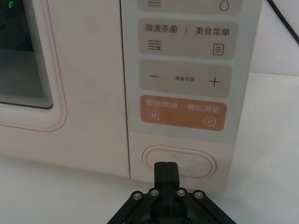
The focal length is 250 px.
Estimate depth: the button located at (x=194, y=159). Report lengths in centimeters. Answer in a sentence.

The estimated depth of the button located at (x=194, y=159) from the camera is 18.8 cm.

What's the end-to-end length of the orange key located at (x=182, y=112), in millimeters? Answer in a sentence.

The object referred to as the orange key located at (x=182, y=112) is roughly 59 mm long.

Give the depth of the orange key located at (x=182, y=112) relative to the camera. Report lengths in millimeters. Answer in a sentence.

The camera sees the orange key located at (x=182, y=112) at a depth of 171 mm.

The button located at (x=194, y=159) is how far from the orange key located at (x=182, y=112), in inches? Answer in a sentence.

The direct distance between the orange key located at (x=182, y=112) and the button located at (x=194, y=159) works out to 1.7 in.

